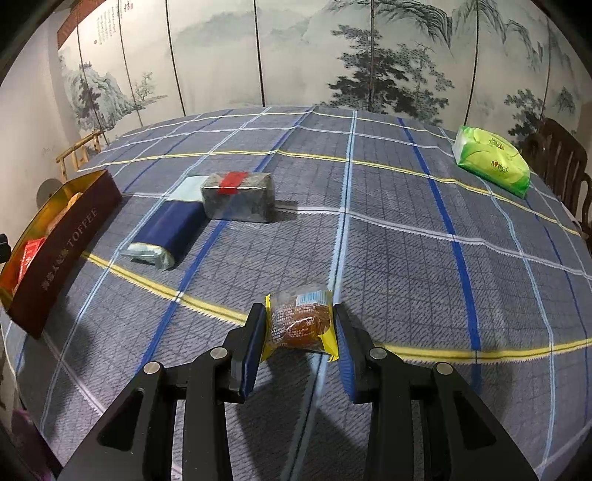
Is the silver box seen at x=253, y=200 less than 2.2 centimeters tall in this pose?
No

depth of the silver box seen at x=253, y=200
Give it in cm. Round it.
17 centimeters

